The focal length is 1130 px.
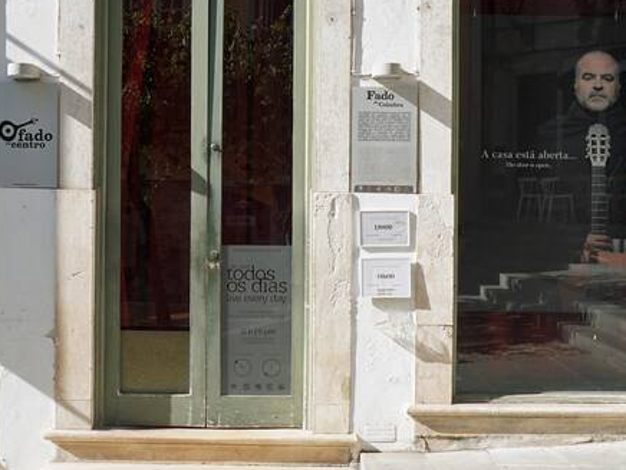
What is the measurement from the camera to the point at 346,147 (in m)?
6.33

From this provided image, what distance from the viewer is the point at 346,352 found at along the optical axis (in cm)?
636

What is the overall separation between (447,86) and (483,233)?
89 cm

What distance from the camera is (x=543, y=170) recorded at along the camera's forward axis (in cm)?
659

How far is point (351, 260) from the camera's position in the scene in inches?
250

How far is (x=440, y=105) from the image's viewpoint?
20.8ft

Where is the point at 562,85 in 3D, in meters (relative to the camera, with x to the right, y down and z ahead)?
(1.47, -0.88, 6.57)

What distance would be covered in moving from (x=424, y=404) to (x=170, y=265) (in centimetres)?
167

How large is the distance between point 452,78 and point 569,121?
2.56 feet

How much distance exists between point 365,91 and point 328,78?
0.73 feet

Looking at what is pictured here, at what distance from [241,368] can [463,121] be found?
1923 millimetres

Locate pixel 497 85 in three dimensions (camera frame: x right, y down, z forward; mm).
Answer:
(1075, -870, 6518)

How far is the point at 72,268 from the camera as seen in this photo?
253 inches

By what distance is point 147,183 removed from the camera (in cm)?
661

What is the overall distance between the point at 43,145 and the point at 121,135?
45cm

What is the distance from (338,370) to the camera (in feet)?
20.9

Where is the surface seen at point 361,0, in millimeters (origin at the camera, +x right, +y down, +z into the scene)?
(271, -1319, 6310)

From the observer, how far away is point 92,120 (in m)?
6.41
